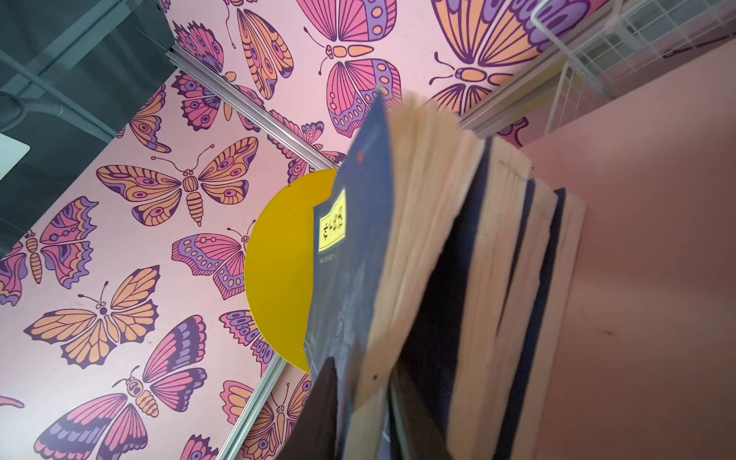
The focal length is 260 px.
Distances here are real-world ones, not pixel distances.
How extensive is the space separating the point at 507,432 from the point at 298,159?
0.66 m

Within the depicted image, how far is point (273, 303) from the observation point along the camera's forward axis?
0.24 metres

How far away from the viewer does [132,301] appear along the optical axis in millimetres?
542

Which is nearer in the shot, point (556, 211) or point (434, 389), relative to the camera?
point (434, 389)

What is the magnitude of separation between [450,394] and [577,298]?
0.06 m

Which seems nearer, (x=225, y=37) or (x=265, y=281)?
(x=265, y=281)

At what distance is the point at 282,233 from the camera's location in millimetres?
255

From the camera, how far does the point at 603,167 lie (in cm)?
11.4

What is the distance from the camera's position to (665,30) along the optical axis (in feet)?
0.54

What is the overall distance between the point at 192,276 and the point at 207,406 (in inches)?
10.33

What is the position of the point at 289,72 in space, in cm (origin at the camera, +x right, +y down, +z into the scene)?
(-12.9, -25.7, 46.9)

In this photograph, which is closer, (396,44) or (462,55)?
(462,55)

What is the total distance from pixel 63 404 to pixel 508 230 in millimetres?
801

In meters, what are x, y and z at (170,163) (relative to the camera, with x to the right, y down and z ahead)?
(-0.434, -0.130, 0.590)

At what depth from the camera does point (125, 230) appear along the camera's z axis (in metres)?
0.55

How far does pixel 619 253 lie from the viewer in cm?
9.2

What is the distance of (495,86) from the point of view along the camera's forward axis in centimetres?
29.3
